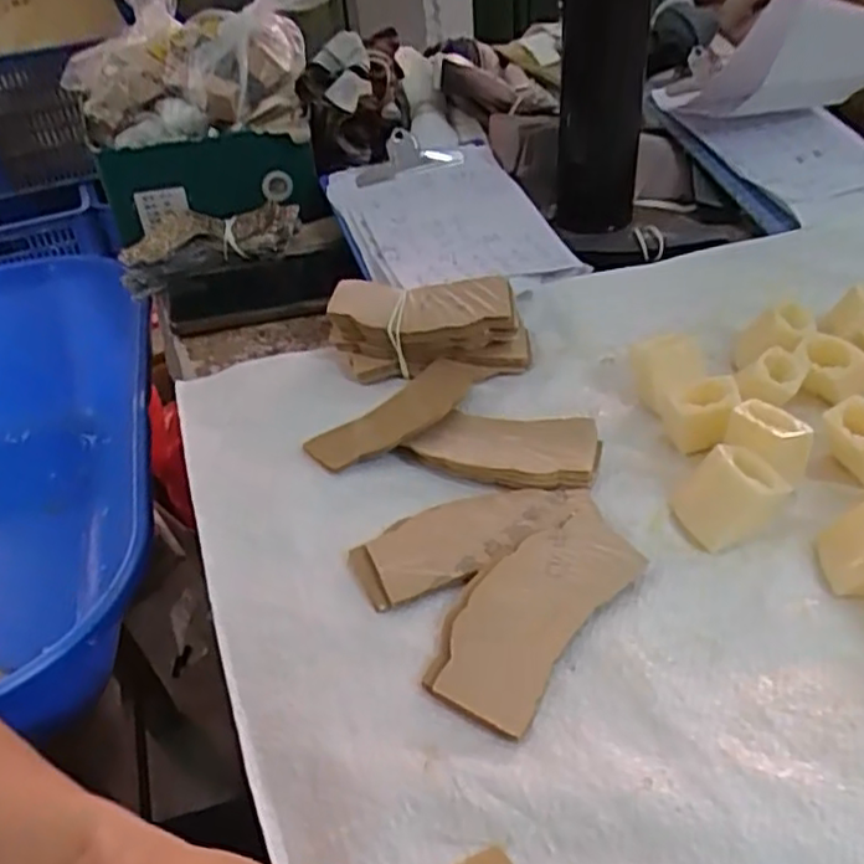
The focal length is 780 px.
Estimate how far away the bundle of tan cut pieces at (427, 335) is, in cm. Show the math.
Edges: (329, 335), (522, 322)
Physical span ≈ 12.3 cm
Span in pixels = √((522 - 329)² + (335 - 322)²) = 193 px
Depth = focal length × physical span / span in pixels = 780 × 12.3 / 193 = 49.7 cm
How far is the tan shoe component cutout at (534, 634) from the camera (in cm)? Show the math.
Edges: (595, 507), (452, 704)
Physical span ≈ 10.7 cm
Span in pixels = √((595 - 452)² + (704 - 507)²) = 243 px
Depth = focal length × physical span / span in pixels = 780 × 10.7 / 243 = 34.3 cm
